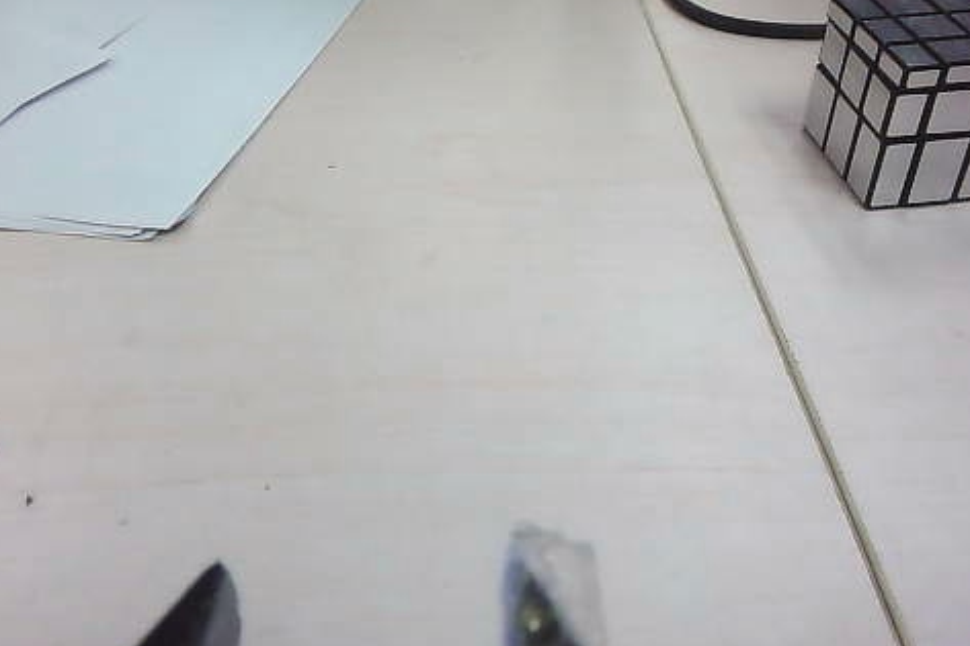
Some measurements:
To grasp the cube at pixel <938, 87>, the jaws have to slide right.
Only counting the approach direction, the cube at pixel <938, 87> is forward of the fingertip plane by 222 mm.
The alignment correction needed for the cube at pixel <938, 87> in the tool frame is 161 mm to the right and 44 mm down.
